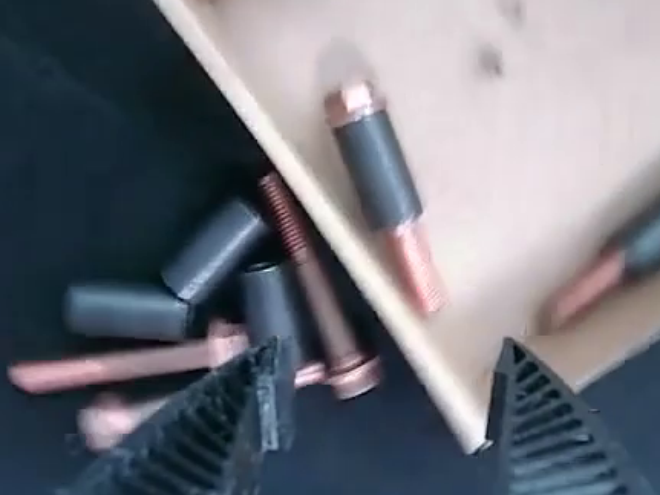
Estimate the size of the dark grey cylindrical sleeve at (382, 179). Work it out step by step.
Physical size ≈ 3.5 cm
Endpoints: (359, 118), (399, 224)
Size in the image = √((399 - 359)² + (224 - 118)²) = 113 px
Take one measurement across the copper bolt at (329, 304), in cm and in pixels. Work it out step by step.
Physical size ≈ 6.9 cm
Endpoints: (295, 203), (360, 394)
Size in the image = √((360 - 295)² + (394 - 203)²) = 202 px
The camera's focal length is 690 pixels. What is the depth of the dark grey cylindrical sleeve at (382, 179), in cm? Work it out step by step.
Depth = focal length · physical size / size in the image = 690 · 3.5 / 113 = 21.4 cm
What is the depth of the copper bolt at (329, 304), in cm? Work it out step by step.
Depth = focal length · physical size / size in the image = 690 · 6.9 / 202 = 23.6 cm
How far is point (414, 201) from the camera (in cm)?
22.0
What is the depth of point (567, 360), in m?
0.22
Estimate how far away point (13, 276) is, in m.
0.23
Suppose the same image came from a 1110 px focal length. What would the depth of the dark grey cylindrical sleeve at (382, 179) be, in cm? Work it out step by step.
Depth = focal length · physical size / size in the image = 1110 · 3.5 / 113 = 34.4 cm
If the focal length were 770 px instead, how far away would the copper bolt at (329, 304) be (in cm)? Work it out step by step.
Depth = focal length · physical size / size in the image = 770 · 6.9 / 202 = 26.3 cm
